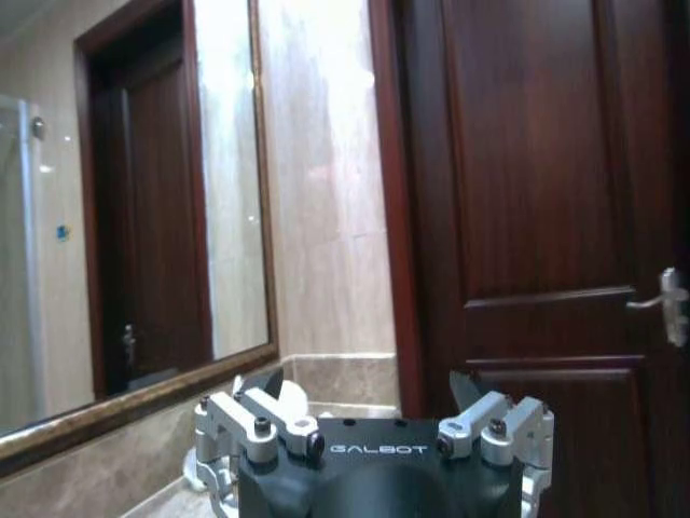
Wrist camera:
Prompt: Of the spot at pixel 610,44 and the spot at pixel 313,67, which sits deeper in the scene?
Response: the spot at pixel 313,67

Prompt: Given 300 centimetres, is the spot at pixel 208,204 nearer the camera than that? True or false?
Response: true

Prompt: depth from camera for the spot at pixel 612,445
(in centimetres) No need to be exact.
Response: around 93 centimetres

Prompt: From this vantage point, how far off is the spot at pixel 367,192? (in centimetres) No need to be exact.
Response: around 112 centimetres

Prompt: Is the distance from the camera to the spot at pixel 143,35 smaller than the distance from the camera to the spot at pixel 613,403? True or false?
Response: false

